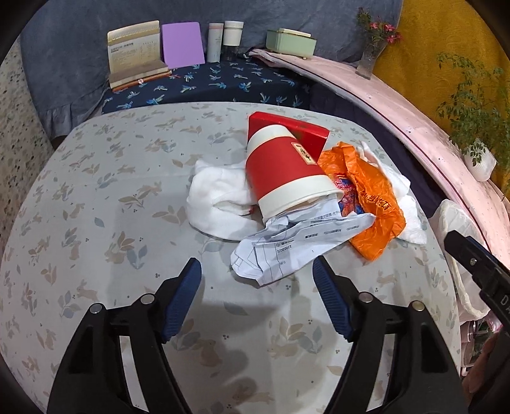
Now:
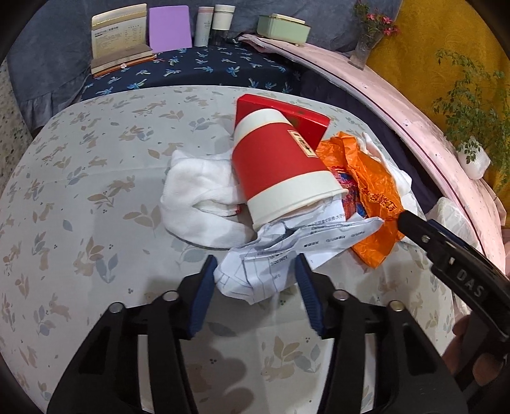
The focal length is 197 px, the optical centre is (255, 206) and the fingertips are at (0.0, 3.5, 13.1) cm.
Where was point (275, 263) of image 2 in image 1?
[280, 251]
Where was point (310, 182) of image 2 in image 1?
[309, 184]
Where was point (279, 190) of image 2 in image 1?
[283, 190]
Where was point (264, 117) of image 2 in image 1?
[272, 132]
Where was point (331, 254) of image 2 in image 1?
[330, 246]
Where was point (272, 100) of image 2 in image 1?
[279, 116]
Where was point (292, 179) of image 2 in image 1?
[293, 182]
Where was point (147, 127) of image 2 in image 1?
[170, 140]
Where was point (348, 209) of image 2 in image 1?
[348, 209]
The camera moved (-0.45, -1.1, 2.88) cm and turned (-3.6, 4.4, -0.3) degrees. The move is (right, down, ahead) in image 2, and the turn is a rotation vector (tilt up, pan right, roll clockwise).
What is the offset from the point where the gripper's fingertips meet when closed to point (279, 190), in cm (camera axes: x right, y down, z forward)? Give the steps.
In image 1: (283, 190)
Lens distortion: small
Corrected for the turn = (283, 190) rotated by (3.6, -4.4, 0.3) degrees = (268, 178)
Disparity in y = 178 - 190 = -12 px
Pixels from centre = 178 - 206 = -28 px
Depth = (focal length * move down - pixels from centre * move ahead) / disparity = (197 * (-1.1) - (-28) * 2.88) / (-12) = (-216.7 - (-80.64)) / (-12) = -136.06 / (-12) = 11.3 cm
Right of the camera = (x - centre x) * depth / focal length = (279 - 255) * 11.3 / 197 = 1.4 cm
Down from the camera = (y - centre y) * depth / focal length = (190 - 206) * 11.3 / 197 = -0.9 cm
From the fingertips = (right, down, depth) - fingertips = (1.4, -0.9, 11.3) - (0.0, 3.5, 13.1) = (1.4, -4.4, -1.8) cm
If I closed now, would that point be between the fingertips? no
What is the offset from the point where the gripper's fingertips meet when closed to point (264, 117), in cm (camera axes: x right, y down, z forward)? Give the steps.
In image 1: (272, 132)
Lens distortion: small
Corrected for the turn = (272, 132) rotated by (3.6, -4.4, 0.3) degrees = (257, 118)
Disparity in x = 257 - 264 = -7 px, too small to triangulate
Estimated depth ≈ 13.5 cm
Right of the camera ≈ 0.7 cm
Down from the camera ≈ -6.6 cm
From the fingertips = (right, down, depth) - fingertips = (0.7, -6.6, 13.5) - (0.0, 3.5, 13.1) = (0.7, -10.1, 0.4) cm
If I closed now, would that point be between the fingertips? no
